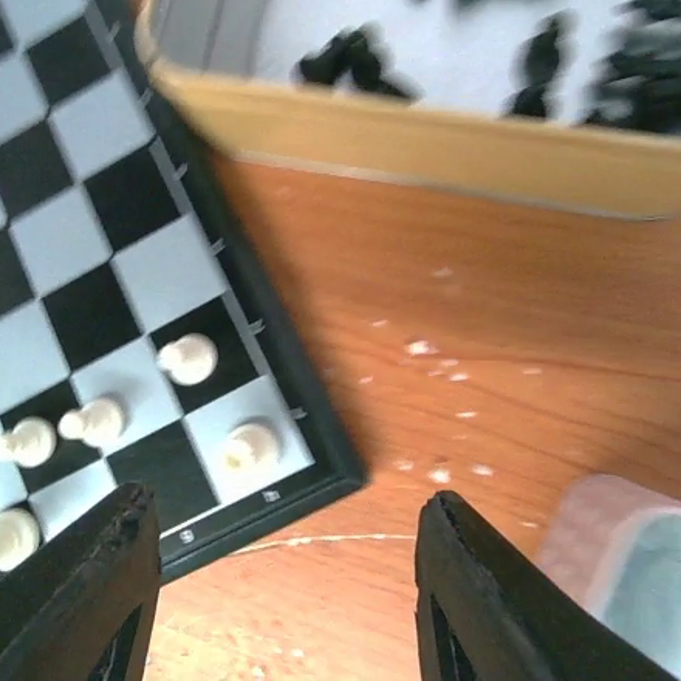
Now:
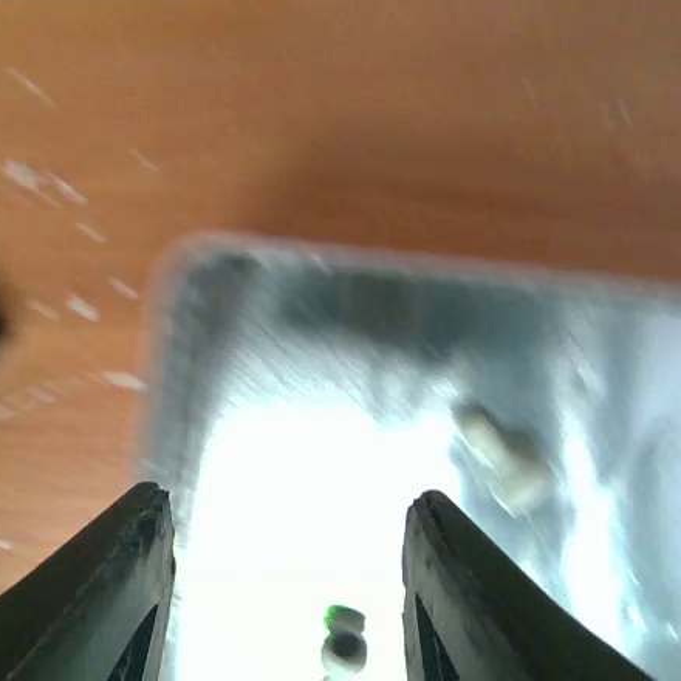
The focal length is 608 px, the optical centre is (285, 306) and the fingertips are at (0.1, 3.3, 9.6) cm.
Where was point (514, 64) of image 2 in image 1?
out of view
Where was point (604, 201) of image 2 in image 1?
out of view
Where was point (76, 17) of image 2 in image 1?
[497, 233]
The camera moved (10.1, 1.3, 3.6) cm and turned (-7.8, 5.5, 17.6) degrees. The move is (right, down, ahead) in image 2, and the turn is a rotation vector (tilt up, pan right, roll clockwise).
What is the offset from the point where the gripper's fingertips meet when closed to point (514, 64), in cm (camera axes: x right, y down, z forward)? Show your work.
Same point in image 1: out of view, so can't triangulate
Estimated depth ≈ 16.0 cm
Right of the camera = (x − centre x) × depth / focal length = (514 − 285) × 16.0 / 608 = 6.0 cm
Down from the camera = (y − centre y) × depth / focal length = (64 − 306) × 16.0 / 608 = -6.4 cm
Offset = (right, down, depth) − fingertips = (6.0, -6.4, 16.0) − (0.1, 3.3, 9.6) = (5.9, -9.7, 6.4) cm
Between the fingers? no
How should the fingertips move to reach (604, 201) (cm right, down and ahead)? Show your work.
Same point in image 1: out of view, so can't triangulate
Estimated depth ≈ 15.9 cm
Right of the camera = (x − centre x) × depth / focal length = (604 − 285) × 15.9 / 608 = 8.3 cm
Down from the camera = (y − centre y) × depth / focal length = (201 − 306) × 15.9 / 608 = -2.7 cm
Offset = (right, down, depth) − fingertips = (8.3, -2.7, 15.9) − (0.1, 3.3, 9.6) = (8.2, -6.0, 6.3) cm
Between the fingers? no
